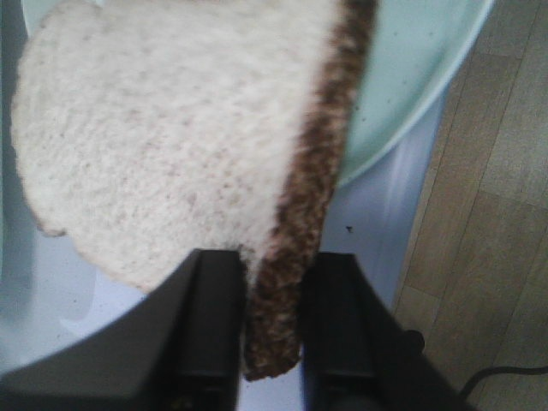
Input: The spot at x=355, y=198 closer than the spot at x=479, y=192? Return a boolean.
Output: True
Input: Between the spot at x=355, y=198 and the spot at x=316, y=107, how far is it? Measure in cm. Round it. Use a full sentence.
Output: Between the spot at x=316, y=107 and the spot at x=355, y=198, the distance is 5 cm.
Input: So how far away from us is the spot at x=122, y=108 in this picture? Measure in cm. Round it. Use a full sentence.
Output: Measured from the camera, the spot at x=122, y=108 is 14 cm away.
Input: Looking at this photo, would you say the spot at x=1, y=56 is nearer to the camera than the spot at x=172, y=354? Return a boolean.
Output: False
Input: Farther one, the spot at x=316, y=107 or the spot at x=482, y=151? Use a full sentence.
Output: Comparing how far the spot at x=316, y=107 and the spot at x=482, y=151 are from the camera, the farther is the spot at x=482, y=151.
